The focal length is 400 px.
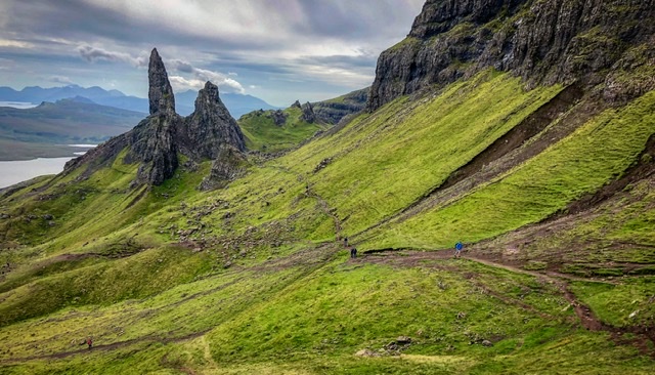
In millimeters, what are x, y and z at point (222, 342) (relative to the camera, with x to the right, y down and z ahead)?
(-15180, 22437, 57188)

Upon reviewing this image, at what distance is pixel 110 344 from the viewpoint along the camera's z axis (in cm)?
7362

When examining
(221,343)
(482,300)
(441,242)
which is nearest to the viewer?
(482,300)

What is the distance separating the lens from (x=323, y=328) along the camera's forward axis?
169 feet

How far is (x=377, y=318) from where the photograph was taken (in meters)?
49.0

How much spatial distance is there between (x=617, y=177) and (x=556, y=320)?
39527mm

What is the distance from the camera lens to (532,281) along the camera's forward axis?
47.0 meters

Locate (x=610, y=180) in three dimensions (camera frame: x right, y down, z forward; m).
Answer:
(47.04, -1.11, 65.69)

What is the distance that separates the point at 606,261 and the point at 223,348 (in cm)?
4982

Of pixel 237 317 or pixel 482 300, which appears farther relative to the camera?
pixel 237 317

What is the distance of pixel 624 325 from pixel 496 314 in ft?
37.2

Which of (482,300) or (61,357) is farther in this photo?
(61,357)

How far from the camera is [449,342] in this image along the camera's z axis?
4097 cm

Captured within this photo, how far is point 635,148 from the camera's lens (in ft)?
228

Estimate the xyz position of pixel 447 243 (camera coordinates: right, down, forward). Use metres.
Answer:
(20.52, 9.52, 67.44)

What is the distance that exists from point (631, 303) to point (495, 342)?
42.3 feet

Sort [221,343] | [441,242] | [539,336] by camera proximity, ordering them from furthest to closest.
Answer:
1. [441,242]
2. [221,343]
3. [539,336]

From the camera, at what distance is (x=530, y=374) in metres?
32.2

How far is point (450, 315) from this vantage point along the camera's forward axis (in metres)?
45.0

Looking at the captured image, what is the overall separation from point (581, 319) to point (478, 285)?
12717mm

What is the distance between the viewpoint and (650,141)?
6919 centimetres

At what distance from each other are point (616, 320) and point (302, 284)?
4481cm

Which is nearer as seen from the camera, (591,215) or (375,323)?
(375,323)
